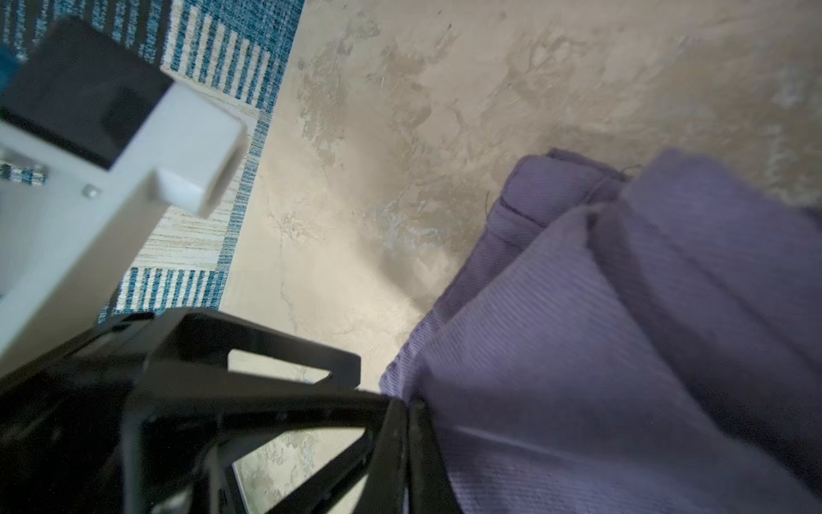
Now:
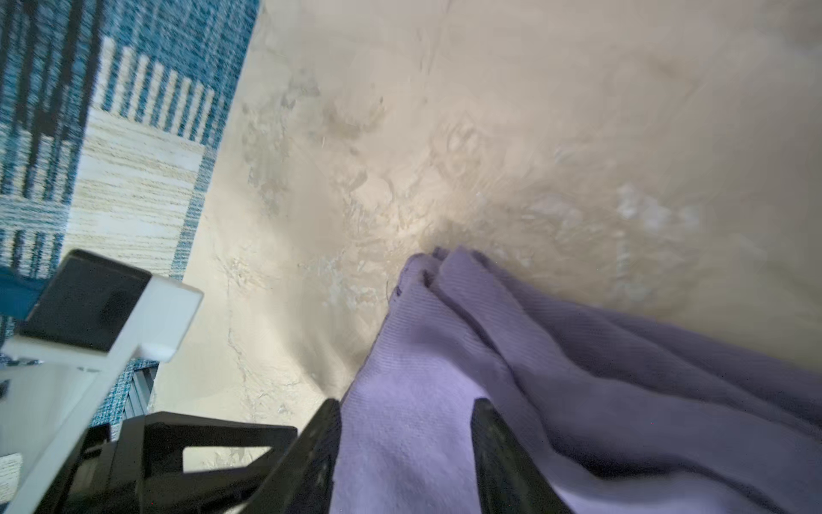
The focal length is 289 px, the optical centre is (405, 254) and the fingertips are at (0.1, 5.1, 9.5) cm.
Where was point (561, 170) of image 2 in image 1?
[687, 63]
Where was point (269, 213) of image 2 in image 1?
[323, 164]
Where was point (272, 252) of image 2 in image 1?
[326, 203]
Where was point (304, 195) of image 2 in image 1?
[360, 141]
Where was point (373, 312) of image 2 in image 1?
[434, 253]
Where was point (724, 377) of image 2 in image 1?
out of view
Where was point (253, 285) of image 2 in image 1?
[306, 238]
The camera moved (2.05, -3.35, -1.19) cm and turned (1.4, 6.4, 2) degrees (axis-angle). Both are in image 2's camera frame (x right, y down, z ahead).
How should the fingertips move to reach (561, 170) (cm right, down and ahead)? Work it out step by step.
In image 1: (687, 63)
Lens distortion: small
With the camera's turn undone = (687, 63) rotated by (-1.4, -6.4, -2) degrees = (621, 82)
Disparity in y = 82 - 170 = -88 px
Pixels from centre = 82 - 254 = -172 px
Depth = (focal length * move down - pixels from centre * move ahead) / disparity = (289 * (-3.35) - (-172) * (-1.19)) / (-88) = (-968.15 - 204.68) / (-88) = -1172.83 / (-88) = 13.3 cm
Right of the camera ~ 7.2 cm
Down from the camera ~ -3.6 cm
Offset = (right, down, depth) - fingertips = (7.2, -3.6, 13.3) - (0.1, 5.1, 9.5) = (7.1, -8.7, 3.8) cm
Would the fingertips close on that exact spot? no
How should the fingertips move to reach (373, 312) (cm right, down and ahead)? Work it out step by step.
In image 1: (434, 253)
Lens distortion: small, but non-square pixels can throw off triangulation
Depth by eye ~ 20.1 cm
Right of the camera ~ -2.3 cm
Down from the camera ~ 3.7 cm
Offset = (right, down, depth) - fingertips = (-2.3, 3.7, 20.1) - (0.1, 5.1, 9.5) = (-2.4, -1.4, 10.6) cm
Would the fingertips close on that exact spot? no
